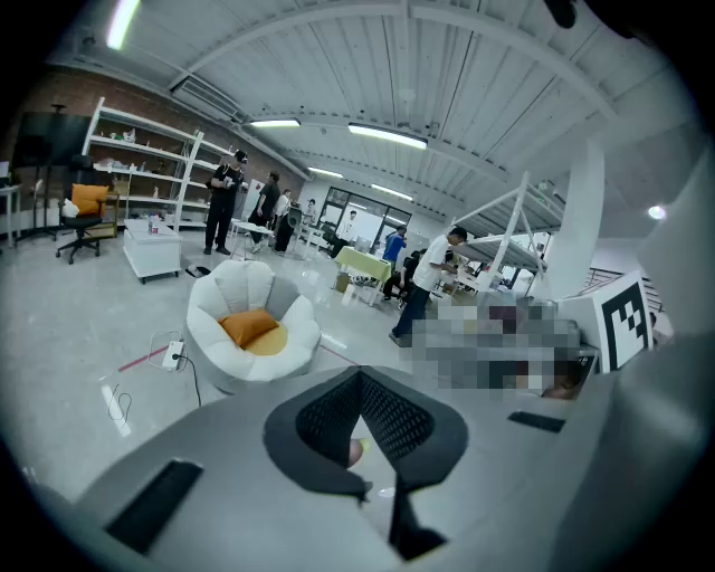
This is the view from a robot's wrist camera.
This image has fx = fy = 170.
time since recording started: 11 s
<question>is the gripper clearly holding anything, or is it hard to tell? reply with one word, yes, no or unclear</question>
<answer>unclear</answer>
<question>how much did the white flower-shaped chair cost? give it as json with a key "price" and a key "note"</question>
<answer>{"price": null, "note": "can't tell the price from a photo"}</answer>
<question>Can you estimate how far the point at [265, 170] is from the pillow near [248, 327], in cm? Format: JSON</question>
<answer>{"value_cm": 551}</answer>
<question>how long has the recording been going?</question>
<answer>it's been going for 11 seconds.</answer>
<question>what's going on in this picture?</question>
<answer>it's a wide fisheye view of a bright workshop-like room, with people standing around tables, white shelves along the wall and a black gripper in the foreground.</answer>
